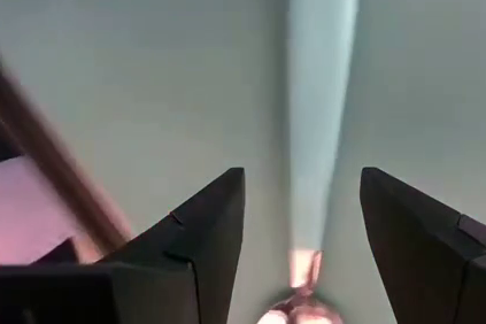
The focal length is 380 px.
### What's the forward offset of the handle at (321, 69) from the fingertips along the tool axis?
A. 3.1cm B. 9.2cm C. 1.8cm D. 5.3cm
C

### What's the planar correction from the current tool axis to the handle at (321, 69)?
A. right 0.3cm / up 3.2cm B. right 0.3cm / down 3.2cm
A

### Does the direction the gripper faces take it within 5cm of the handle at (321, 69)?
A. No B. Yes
B

